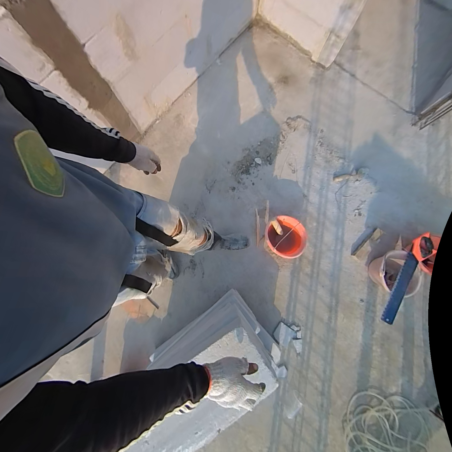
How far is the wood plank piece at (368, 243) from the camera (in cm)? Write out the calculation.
Edge pixels: (376, 227), (355, 258)
Physical size: about 25.6 cm
Size in pixels = sqrt((376 - 355)^2 + (258 - 227)^2) = 37 px
Focal length: about 210 px
Distance from the camera = focal length * physical size / size in pixels = 210 * 25.6 / 37 = 145.3 cm
